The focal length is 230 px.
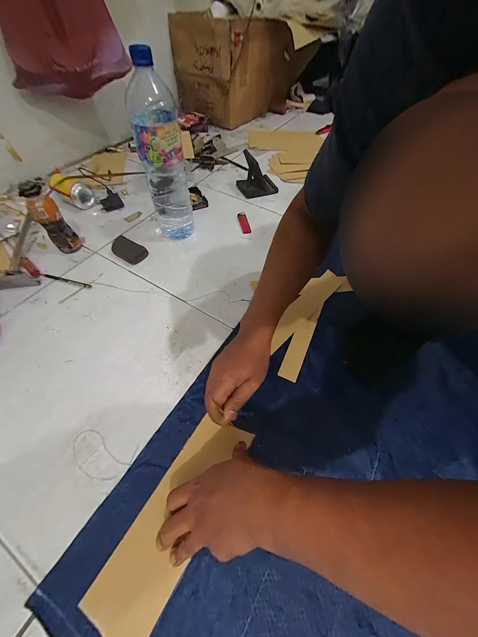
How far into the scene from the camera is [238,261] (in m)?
0.555

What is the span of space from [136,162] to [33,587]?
42.10 inches

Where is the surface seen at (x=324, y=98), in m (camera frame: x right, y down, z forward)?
(0.446, -1.153, 1.203)

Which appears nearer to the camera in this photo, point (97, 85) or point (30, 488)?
point (30, 488)

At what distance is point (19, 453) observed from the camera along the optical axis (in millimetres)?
316

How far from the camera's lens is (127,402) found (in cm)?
36.7

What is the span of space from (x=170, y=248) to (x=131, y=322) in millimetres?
225

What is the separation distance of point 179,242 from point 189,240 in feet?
0.090

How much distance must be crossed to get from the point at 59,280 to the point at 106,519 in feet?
1.494

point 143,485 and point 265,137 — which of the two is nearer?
point 143,485

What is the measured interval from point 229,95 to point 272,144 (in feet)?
0.837

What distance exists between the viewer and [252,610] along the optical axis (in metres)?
0.251

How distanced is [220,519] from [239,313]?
0.324 m

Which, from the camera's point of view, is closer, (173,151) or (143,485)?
(143,485)

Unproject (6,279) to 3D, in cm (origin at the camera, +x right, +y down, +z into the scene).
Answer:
(-46.1, -7.7, 45.5)

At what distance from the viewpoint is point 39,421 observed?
344 millimetres

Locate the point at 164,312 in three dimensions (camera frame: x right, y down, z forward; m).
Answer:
(-0.149, -0.012, 0.463)

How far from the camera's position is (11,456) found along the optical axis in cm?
31.4

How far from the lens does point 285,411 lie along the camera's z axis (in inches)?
14.79

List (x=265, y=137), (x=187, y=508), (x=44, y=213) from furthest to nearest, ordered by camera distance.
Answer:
(x=265, y=137)
(x=44, y=213)
(x=187, y=508)

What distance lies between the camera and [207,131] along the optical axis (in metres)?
0.983

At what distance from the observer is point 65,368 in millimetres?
393

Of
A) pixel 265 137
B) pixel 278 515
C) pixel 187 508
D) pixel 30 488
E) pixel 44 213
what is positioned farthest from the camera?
pixel 265 137
